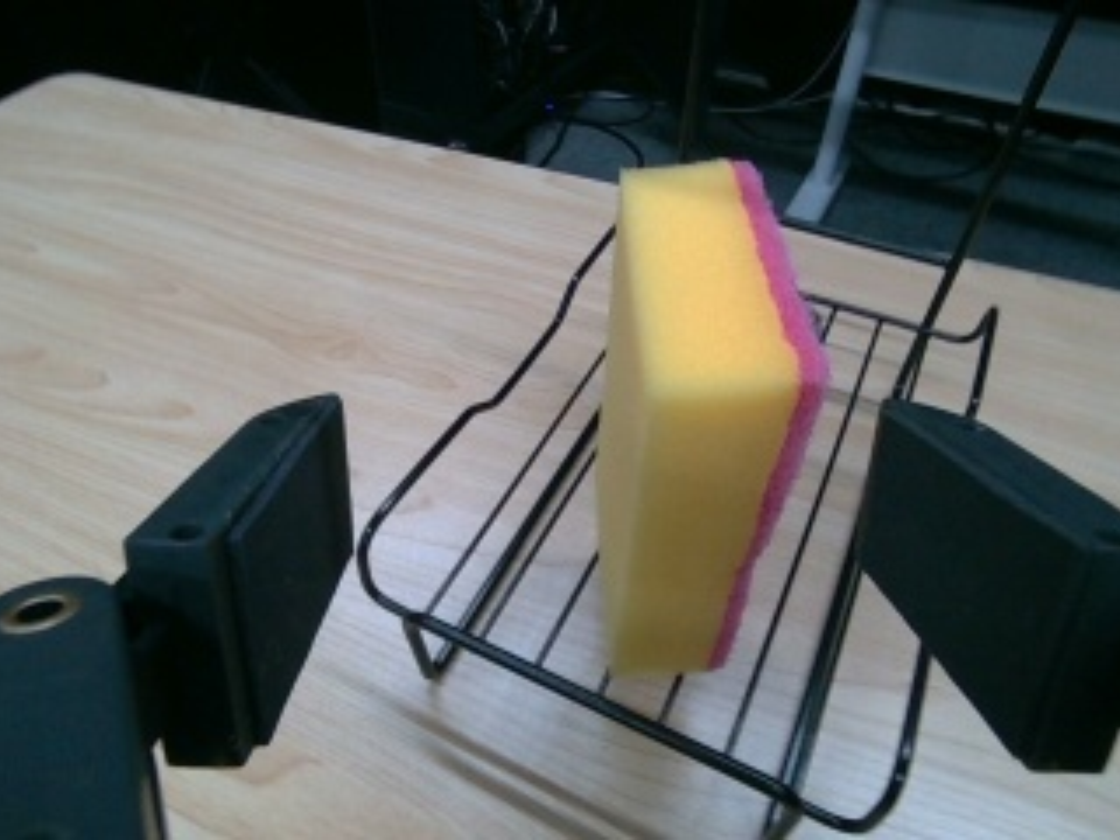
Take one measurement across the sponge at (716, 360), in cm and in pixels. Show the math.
Real size ≈ 12.1 cm
Edge pixels: (691, 669), (733, 163)
Size in the image = √((733 - 691)² + (669 - 163)²) = 508 px
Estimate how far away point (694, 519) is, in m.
0.146
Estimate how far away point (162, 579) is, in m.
0.066
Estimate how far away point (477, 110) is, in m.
1.487
